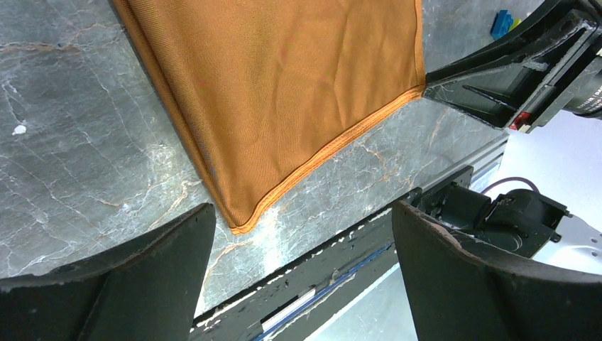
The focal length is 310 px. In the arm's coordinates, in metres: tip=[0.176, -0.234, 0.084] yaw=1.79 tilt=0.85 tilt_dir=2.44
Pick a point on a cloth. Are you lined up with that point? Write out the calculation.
Cloth: pixel (281, 74)
Going straight down, the gripper lands at: (226, 166)
Offset right in the picture ≈ 0.049 m
Offset up in the picture ≈ 0.054 m
Picture right, in the arm's axes = (cos(yaw), sin(yaw)) = (cos(1.79), sin(1.79)) = (-0.217, 0.976)
Picture up, in the arm's axes = (-sin(yaw), cos(yaw)) = (-0.976, -0.217)
Move = offset right × picture right + offset up × picture up = 0.049 × (-0.217, 0.976) + 0.054 × (-0.976, -0.217) = (-0.063, 0.036) m
Target = tip + move = (0.176, -0.234) + (-0.063, 0.036) = (0.113, -0.198) m
Length of the move = √((-0.063)² + 0.036²) = 0.073 m
Lined up (within 0.02 m)? 0.073 ≥ 0.02, so no
